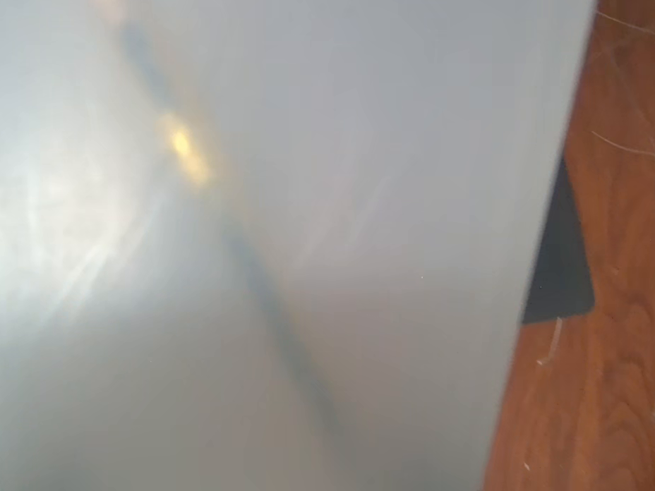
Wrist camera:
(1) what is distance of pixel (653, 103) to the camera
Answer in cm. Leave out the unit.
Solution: 34.4
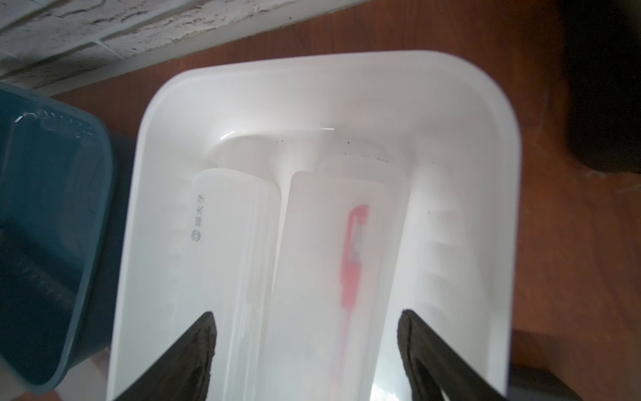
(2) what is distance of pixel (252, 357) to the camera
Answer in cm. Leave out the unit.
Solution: 19.0
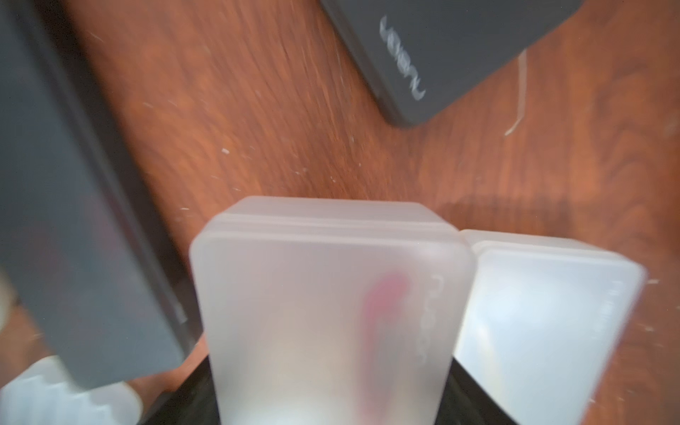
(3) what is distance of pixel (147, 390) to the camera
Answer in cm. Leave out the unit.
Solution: 15.7
